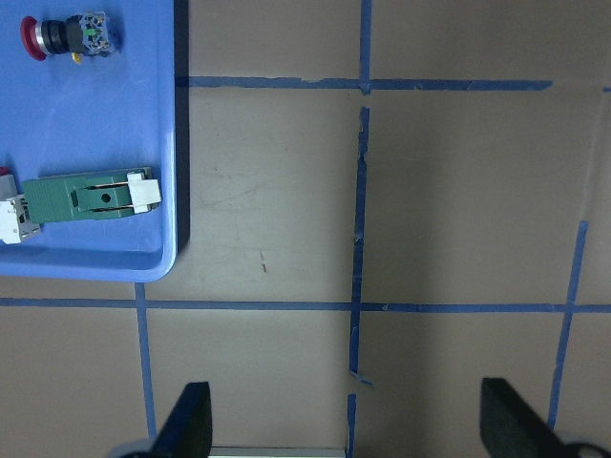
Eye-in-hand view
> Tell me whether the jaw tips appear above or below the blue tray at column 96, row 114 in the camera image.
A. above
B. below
B.
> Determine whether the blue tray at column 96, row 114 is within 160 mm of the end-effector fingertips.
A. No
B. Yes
A.
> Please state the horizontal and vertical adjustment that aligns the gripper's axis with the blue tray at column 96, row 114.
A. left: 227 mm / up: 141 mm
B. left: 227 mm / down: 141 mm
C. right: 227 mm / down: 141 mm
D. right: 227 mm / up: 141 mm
A.
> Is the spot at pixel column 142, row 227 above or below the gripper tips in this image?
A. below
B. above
B.
